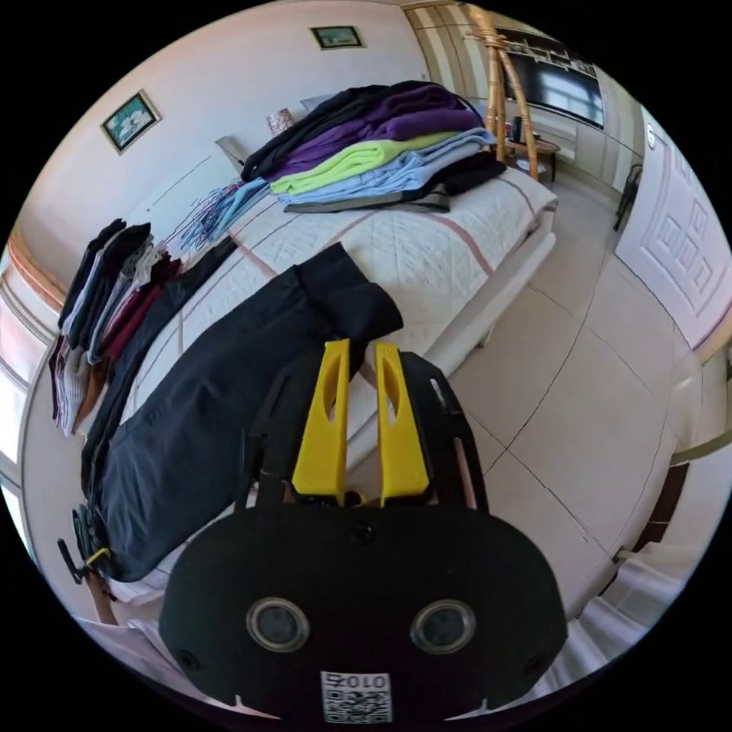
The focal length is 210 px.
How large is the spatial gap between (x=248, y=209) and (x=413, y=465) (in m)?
0.819

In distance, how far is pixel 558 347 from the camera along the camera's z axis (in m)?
0.650

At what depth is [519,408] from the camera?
0.625m

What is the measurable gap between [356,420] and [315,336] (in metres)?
0.095

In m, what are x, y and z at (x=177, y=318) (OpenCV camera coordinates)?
(-0.391, -0.103, 0.341)

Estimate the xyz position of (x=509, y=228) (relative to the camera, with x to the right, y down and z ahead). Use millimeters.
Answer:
(192, -187, 217)

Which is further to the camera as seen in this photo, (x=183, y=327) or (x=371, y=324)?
(x=183, y=327)

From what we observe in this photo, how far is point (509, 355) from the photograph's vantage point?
709 mm

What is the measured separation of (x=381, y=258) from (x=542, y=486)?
2.625ft

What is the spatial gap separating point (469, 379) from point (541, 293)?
574mm

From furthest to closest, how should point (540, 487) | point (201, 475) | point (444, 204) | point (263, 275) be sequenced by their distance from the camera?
point (540, 487) → point (263, 275) → point (444, 204) → point (201, 475)

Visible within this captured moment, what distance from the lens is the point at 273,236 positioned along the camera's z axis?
1.095ft

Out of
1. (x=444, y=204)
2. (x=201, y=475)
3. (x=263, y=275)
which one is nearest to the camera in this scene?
(x=201, y=475)

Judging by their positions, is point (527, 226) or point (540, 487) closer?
point (527, 226)

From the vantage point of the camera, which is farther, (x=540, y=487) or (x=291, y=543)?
(x=540, y=487)

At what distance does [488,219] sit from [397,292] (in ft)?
0.554

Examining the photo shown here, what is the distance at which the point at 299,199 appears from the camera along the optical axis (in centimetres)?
34.3

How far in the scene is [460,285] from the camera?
0.693ft

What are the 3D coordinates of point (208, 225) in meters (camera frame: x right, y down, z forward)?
(-0.564, -0.505, 0.555)

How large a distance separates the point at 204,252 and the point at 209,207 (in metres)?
0.325

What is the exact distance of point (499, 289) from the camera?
278 millimetres

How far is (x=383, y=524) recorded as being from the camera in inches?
1.78

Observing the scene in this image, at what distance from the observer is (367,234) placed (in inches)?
9.16
